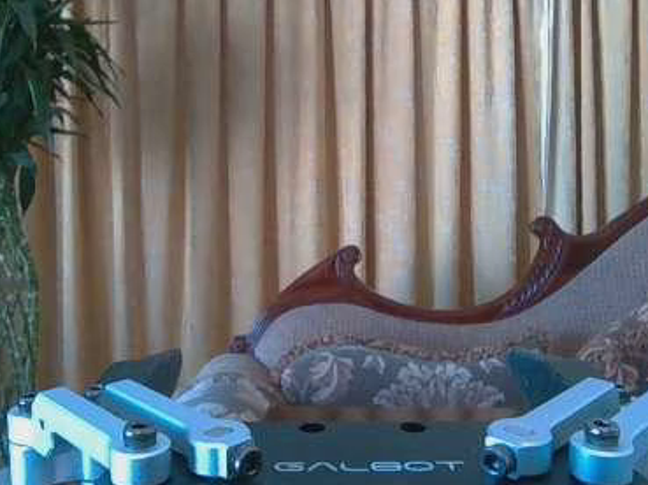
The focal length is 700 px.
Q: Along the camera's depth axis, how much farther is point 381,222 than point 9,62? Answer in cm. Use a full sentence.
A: Taking point 9,62 as the reference, point 381,222 is farther away by 74cm.
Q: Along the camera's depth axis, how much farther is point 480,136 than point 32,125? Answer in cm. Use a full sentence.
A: Taking point 32,125 as the reference, point 480,136 is farther away by 61cm.
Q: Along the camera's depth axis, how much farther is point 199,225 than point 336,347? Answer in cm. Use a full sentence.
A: Taking point 336,347 as the reference, point 199,225 is farther away by 80cm.
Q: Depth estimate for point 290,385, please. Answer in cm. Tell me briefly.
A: The distance from the camera to point 290,385 is 173cm.
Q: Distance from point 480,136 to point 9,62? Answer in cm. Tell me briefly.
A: Taking depth into account, point 9,62 and point 480,136 are 156cm apart.
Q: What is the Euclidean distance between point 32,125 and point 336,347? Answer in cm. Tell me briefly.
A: The estimated distance from point 336,347 to point 32,125 is 102cm.
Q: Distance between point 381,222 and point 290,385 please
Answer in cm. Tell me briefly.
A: The estimated distance from point 290,385 to point 381,222 is 94cm.
